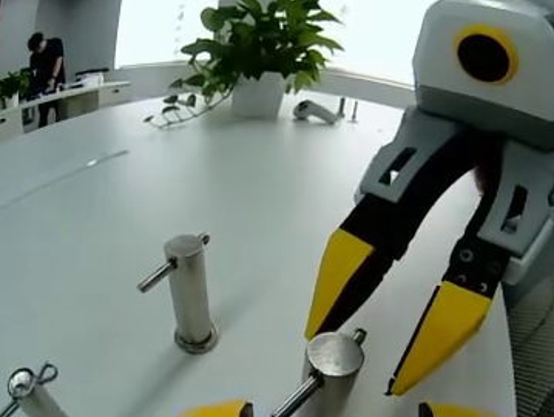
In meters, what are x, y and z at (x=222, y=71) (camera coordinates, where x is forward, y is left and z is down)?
(0.754, 0.141, -0.338)

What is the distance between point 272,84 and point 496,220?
750 mm

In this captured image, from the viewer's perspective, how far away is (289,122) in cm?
84.0

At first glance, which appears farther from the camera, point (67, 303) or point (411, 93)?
point (411, 93)

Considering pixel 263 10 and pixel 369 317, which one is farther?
pixel 263 10

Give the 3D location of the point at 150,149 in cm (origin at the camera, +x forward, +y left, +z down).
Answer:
(54.1, 22.3, -10.9)

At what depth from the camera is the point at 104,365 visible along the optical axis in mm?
154

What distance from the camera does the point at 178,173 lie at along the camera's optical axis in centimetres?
43.1

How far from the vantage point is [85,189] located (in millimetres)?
377

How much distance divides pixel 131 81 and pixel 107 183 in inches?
144.80

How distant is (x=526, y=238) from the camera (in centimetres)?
10.0

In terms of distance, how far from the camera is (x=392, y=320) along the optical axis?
20.4 cm

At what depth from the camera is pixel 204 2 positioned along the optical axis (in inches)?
108.05

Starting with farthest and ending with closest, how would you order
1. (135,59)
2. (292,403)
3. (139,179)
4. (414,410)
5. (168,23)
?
(135,59)
(168,23)
(139,179)
(414,410)
(292,403)

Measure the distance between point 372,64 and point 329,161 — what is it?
2.03 metres

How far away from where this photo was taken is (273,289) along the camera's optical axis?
0.23 m

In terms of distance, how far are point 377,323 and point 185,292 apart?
12.6 cm

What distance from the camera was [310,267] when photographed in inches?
10.02

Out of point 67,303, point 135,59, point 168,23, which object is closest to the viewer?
point 67,303

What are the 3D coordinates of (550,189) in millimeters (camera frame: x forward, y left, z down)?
(104, -114, -14)

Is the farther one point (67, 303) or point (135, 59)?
point (135, 59)

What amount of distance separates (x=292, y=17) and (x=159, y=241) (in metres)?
0.72

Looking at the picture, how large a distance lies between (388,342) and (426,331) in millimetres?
96
